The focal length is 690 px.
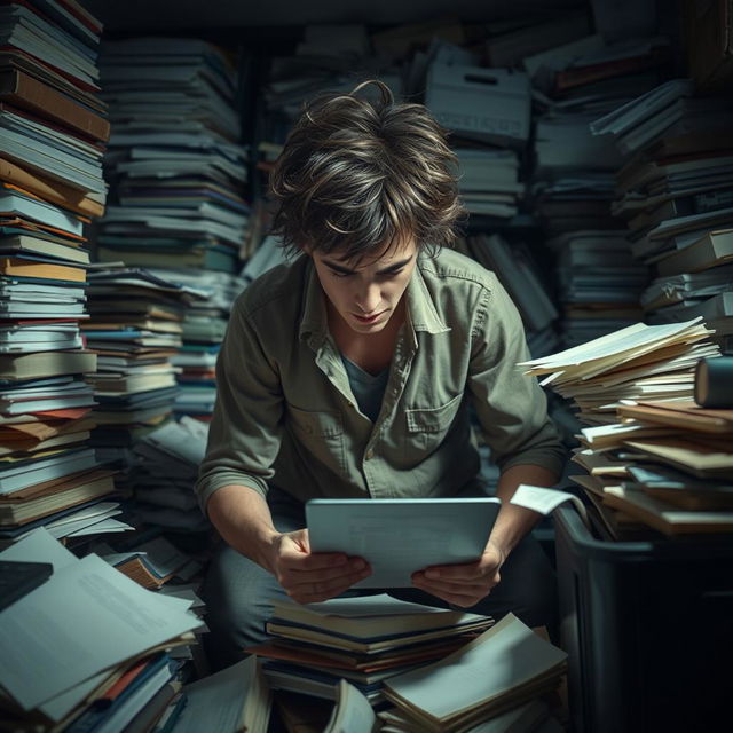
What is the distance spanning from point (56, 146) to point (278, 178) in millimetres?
488

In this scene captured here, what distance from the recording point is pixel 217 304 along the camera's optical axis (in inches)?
87.9

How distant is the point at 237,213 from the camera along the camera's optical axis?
91.2 inches

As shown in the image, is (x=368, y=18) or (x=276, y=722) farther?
(x=368, y=18)

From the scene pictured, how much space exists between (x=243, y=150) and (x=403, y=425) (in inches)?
50.8

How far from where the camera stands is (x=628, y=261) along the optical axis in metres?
2.00

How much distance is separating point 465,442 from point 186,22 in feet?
5.62

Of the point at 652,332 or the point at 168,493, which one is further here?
the point at 168,493

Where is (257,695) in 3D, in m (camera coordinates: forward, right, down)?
(1.08, -0.17, 0.52)

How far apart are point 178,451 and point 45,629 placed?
0.91 m

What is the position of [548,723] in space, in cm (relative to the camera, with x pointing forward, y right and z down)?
(103, 27, 53)

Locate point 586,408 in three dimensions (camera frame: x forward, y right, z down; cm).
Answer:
(121, 38, 7)

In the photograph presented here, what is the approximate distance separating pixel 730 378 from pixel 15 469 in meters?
1.24

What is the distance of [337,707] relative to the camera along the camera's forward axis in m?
1.01

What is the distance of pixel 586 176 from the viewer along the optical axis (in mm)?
2027

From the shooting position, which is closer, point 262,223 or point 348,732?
point 348,732

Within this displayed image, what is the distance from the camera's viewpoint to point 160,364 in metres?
2.02

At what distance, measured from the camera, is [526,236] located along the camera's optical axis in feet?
7.73

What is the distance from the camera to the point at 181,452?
1821 millimetres

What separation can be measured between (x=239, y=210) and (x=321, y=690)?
64.5 inches

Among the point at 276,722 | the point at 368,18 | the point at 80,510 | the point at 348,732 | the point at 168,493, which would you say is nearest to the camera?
the point at 348,732

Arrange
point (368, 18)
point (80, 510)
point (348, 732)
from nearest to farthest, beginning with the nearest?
point (348, 732) < point (80, 510) < point (368, 18)

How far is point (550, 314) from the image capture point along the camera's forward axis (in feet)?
7.01
